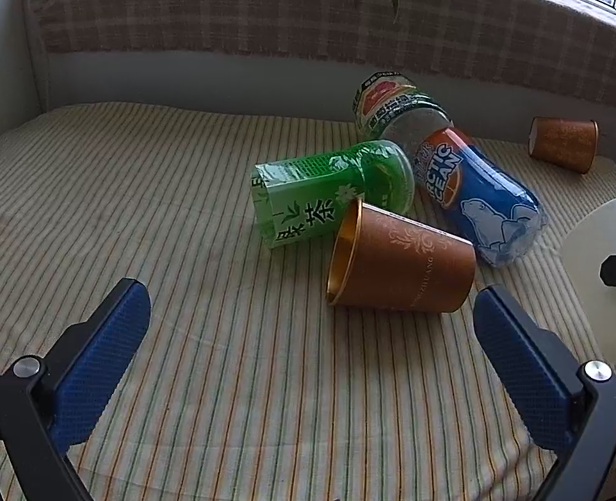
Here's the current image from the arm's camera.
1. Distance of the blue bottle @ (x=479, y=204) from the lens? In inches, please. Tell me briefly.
The blue bottle @ (x=479, y=204) appears at a camera distance of 11.3in.
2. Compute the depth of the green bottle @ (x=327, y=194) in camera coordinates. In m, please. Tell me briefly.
The green bottle @ (x=327, y=194) has a depth from the camera of 0.274m.
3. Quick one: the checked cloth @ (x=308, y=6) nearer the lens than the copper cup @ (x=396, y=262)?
no
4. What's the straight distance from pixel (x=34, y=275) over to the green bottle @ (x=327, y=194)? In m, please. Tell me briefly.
The Euclidean distance from pixel (x=34, y=275) to the green bottle @ (x=327, y=194) measures 0.230m.
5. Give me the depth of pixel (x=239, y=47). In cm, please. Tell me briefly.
The camera is separated from pixel (x=239, y=47) by 42.6cm.
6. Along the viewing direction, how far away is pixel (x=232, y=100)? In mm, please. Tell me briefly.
Pixel (x=232, y=100) appears at a camera distance of 480mm.
